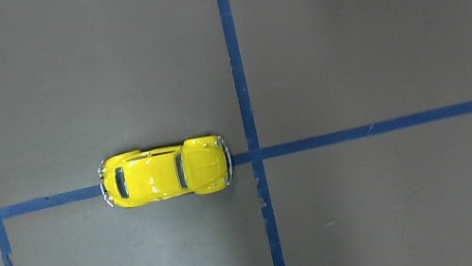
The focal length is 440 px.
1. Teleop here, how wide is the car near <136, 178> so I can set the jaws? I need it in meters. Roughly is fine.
About 0.04 m
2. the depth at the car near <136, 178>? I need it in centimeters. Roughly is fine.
About 34 cm
